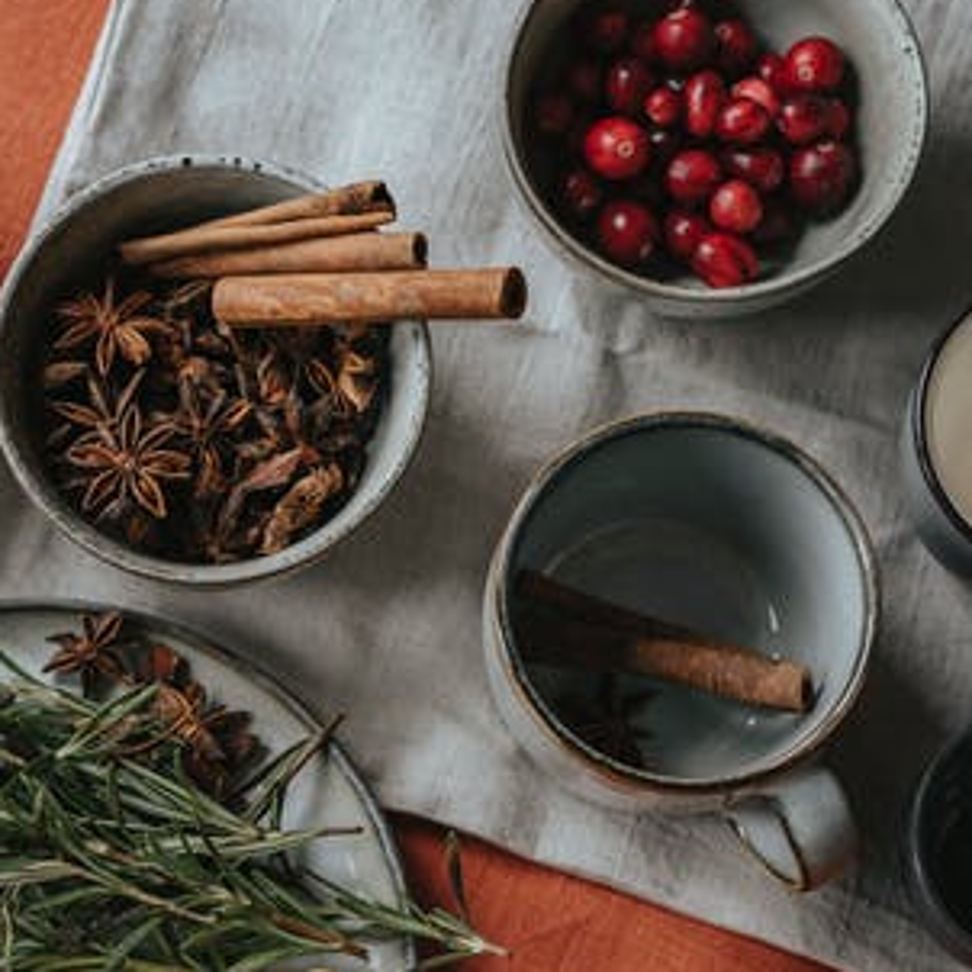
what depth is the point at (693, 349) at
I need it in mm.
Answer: 953 millimeters
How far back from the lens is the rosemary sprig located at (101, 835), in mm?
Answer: 911 millimeters
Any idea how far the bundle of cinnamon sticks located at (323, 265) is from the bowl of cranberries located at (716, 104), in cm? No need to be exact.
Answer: 12 centimeters
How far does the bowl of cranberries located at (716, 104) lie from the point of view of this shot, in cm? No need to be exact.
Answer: 93 centimeters
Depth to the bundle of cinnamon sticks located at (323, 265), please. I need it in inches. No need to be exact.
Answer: 35 inches
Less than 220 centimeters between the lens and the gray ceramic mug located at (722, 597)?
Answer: yes
